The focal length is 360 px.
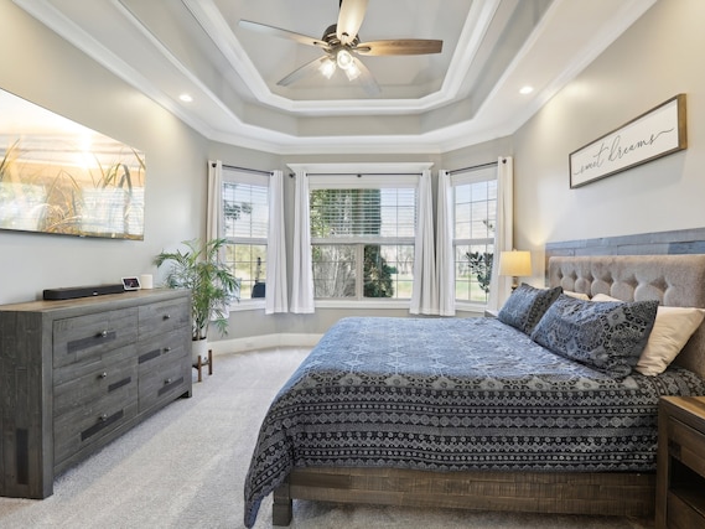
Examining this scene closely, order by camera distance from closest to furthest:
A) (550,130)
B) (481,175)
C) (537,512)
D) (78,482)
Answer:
1. (537,512)
2. (78,482)
3. (550,130)
4. (481,175)

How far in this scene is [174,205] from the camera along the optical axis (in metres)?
3.83

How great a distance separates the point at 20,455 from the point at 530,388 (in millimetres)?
2517

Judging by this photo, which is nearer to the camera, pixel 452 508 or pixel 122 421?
pixel 452 508

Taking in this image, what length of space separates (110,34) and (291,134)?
2.20 m

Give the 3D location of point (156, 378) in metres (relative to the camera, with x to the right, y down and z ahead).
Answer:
(-1.48, 0.86, 2.72)

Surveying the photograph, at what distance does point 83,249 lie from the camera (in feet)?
8.73

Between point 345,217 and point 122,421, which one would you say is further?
point 345,217

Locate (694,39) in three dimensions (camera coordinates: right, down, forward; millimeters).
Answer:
(1760, -1160, 1790)

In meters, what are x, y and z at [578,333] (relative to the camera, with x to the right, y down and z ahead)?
(1.19, 0.36, 1.85)

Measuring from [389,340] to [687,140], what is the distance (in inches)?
77.8

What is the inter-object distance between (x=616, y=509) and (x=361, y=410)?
1.19 metres

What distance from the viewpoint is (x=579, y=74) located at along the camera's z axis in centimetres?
280

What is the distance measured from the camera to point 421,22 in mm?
3342

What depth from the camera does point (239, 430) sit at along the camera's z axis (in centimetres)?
255

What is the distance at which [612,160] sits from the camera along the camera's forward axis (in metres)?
2.39

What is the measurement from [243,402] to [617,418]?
8.62 feet

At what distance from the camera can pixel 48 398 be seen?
6.04 feet

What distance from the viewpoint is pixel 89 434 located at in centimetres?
211

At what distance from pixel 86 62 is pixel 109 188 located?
924 millimetres

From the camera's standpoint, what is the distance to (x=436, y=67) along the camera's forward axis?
3918 millimetres

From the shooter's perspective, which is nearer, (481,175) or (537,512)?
(537,512)

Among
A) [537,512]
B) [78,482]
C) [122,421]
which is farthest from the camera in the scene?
[122,421]
